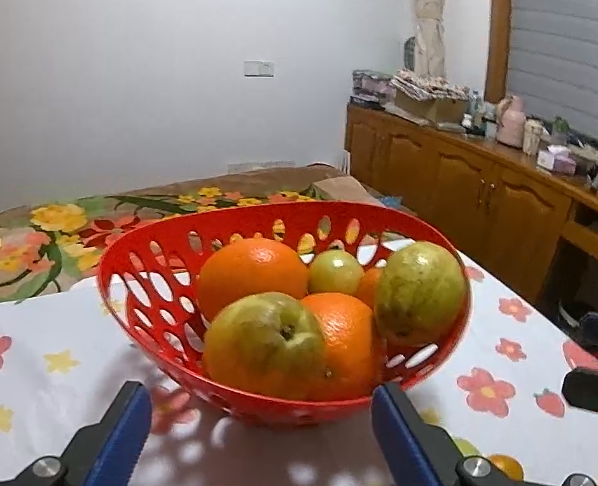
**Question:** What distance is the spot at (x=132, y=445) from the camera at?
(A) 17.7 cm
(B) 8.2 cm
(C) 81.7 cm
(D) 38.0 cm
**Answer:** (B)

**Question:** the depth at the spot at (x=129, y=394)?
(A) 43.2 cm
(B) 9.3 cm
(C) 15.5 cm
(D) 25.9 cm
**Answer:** (B)

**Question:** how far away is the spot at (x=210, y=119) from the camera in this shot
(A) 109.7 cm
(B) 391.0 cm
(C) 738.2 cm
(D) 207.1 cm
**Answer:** (D)

